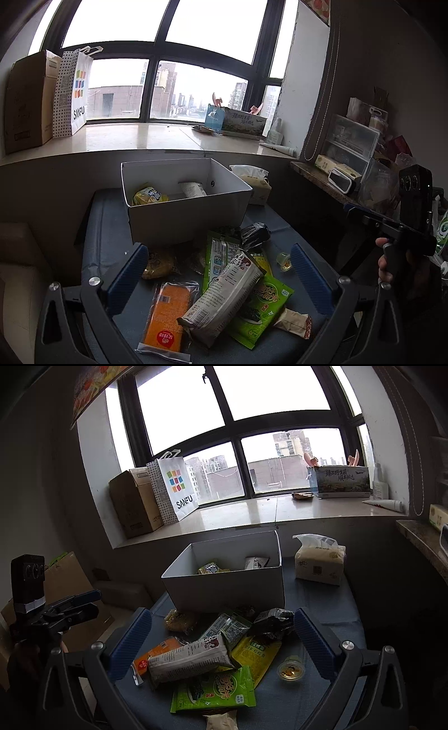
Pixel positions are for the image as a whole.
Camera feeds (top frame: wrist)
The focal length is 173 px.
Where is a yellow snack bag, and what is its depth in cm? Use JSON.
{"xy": [148, 196], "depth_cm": 41.1}
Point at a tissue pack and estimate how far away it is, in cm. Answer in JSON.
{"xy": [255, 182], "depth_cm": 56.8}
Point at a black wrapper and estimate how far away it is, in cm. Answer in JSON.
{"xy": [255, 232], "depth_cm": 37.6}
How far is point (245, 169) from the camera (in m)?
0.559
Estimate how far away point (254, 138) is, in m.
1.045
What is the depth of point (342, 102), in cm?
72.1
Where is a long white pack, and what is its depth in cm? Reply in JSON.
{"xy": [194, 189], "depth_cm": 48.4}
